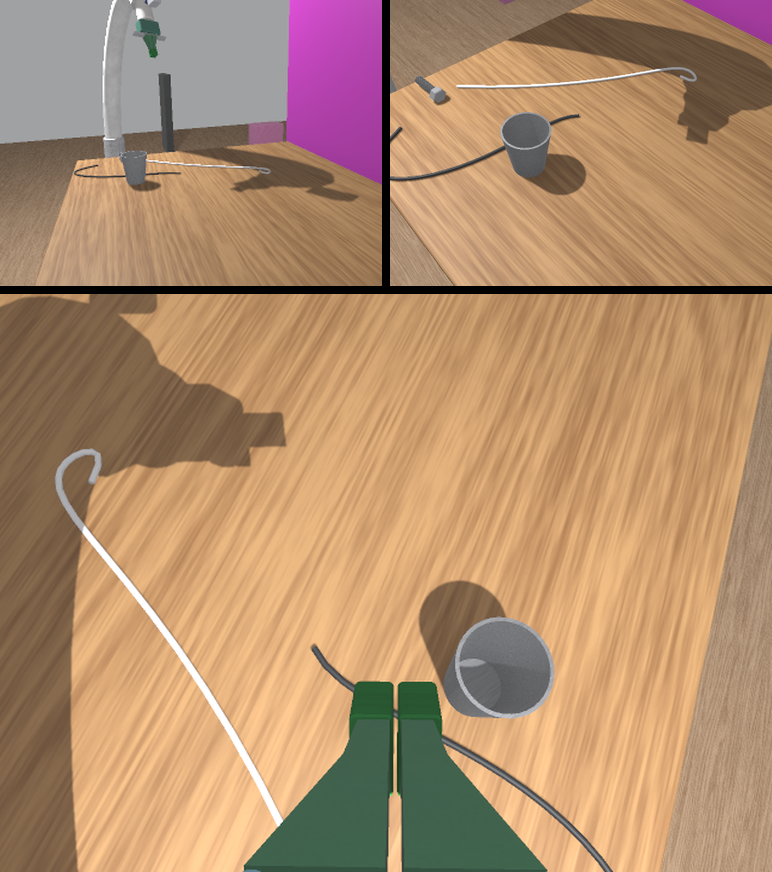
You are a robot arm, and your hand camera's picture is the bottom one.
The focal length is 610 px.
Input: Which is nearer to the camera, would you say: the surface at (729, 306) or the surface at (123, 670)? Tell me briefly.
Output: It looks like the surface at (123, 670) is nearer.
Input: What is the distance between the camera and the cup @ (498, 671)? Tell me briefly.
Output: The cup @ (498, 671) sits about 51.6 cm away.
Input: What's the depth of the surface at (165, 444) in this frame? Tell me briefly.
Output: About 55.2 cm from the camera.
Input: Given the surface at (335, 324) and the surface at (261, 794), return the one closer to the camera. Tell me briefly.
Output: The surface at (261, 794) is in front.
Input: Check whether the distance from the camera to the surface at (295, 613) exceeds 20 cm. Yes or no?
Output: Yes
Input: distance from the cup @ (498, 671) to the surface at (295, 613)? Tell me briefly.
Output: 18.0 cm
